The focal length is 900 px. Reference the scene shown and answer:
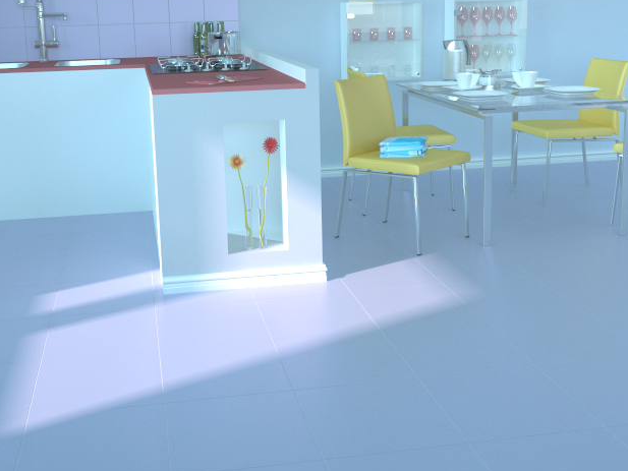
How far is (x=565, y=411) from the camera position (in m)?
2.35

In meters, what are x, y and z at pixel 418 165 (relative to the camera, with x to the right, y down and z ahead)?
(0.42, -0.28, 3.65)

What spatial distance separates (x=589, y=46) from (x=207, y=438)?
4.17m

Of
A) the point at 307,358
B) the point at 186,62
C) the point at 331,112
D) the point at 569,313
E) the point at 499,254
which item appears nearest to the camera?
the point at 307,358

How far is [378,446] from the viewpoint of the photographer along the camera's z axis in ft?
7.19

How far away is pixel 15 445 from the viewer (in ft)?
7.29

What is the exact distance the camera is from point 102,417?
92.8 inches

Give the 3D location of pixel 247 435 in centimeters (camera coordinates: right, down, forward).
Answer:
(-16, 49, 225)

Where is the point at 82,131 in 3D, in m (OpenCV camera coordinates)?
(-1.15, -0.52, 4.46)

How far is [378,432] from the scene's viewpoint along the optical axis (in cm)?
226

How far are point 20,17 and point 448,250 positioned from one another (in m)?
2.69

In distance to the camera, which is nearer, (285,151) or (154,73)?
(285,151)

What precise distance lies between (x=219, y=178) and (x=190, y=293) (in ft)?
1.43

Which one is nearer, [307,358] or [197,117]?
[307,358]

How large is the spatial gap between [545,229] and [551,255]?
0.43m

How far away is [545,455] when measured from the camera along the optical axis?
2139mm

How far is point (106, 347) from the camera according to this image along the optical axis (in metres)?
2.83

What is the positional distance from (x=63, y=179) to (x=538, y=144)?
9.50 ft

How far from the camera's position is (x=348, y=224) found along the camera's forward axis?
427cm

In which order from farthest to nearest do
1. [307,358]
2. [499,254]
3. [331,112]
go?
[331,112], [499,254], [307,358]

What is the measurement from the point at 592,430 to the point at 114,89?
9.85ft

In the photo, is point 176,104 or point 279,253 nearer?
point 176,104

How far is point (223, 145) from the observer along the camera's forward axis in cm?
324
